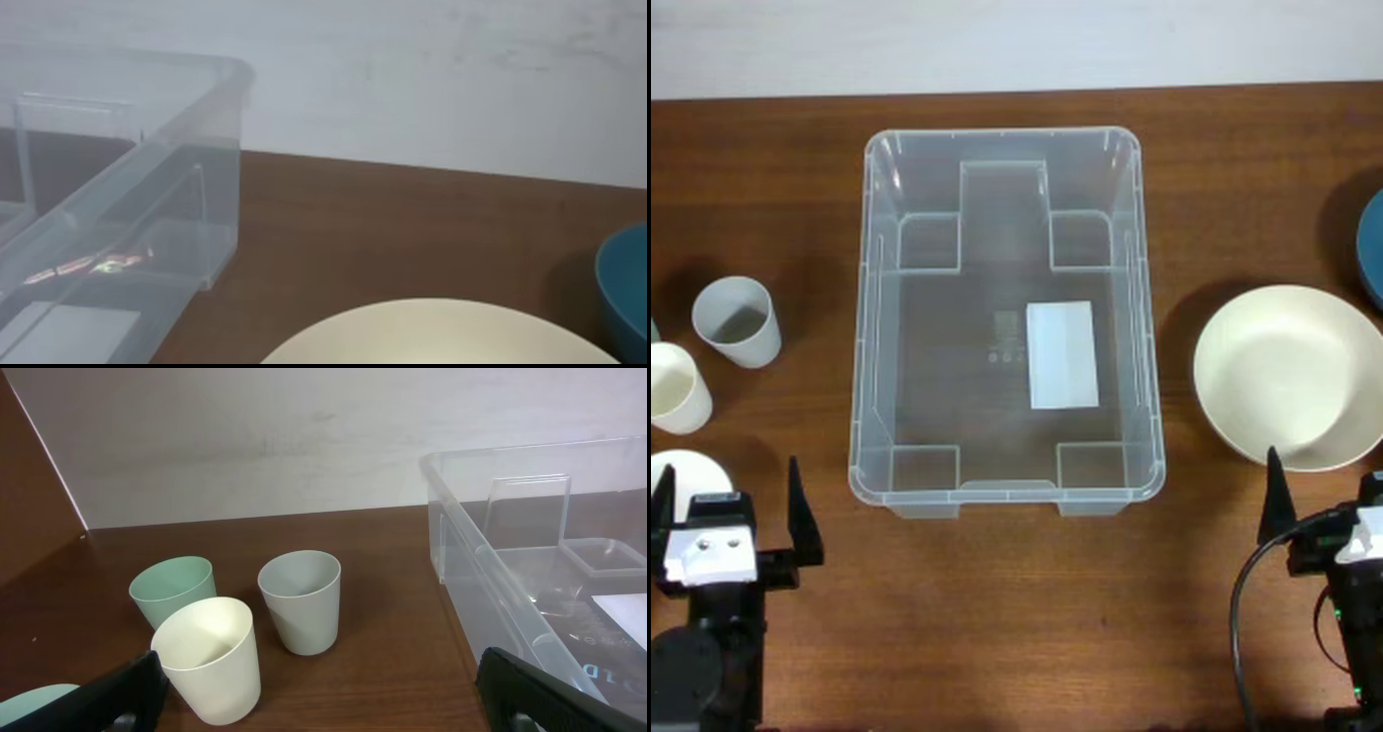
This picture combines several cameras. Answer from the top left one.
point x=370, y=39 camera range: 0.576 m
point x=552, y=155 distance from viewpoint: 0.579 m
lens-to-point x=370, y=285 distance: 0.425 m
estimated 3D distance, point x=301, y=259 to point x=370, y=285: 0.063 m
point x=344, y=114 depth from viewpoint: 0.612 m
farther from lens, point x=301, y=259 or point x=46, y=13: point x=46, y=13
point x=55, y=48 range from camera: 0.462 m
